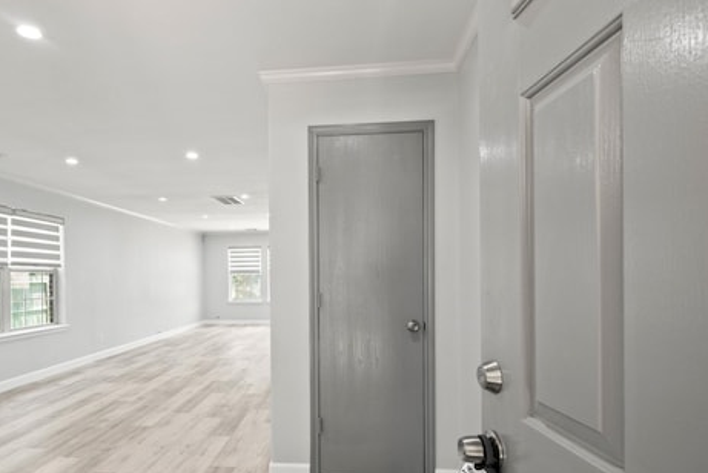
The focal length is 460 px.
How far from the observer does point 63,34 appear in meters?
2.20

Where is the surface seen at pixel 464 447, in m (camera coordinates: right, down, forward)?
(0.20, 0.38, 0.84)

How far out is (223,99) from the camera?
3.18m

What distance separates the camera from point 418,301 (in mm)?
2826

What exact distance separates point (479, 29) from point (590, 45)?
0.41 metres

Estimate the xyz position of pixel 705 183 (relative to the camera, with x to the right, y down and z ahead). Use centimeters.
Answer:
(29, -4, 42)

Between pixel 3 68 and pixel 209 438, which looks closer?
pixel 3 68

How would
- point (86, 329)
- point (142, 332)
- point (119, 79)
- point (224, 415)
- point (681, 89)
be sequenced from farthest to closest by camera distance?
point (142, 332)
point (86, 329)
point (224, 415)
point (119, 79)
point (681, 89)

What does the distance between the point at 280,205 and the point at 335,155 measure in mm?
452

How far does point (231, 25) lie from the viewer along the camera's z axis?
2.26 m

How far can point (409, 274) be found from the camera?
284 cm

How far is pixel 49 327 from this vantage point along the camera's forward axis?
573 centimetres

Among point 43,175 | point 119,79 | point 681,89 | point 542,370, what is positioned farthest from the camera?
point 43,175

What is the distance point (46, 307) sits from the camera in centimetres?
592

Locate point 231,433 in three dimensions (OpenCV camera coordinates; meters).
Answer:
(-1.02, 1.63, 3.62)

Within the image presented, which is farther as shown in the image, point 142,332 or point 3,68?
point 142,332

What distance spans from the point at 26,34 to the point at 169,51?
2.21ft

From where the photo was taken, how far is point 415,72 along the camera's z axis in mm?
2879

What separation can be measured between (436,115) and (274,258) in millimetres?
1302

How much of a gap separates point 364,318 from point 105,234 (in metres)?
6.09

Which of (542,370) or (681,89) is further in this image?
(542,370)

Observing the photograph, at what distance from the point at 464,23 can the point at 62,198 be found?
19.7ft

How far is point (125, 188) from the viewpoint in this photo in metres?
6.03
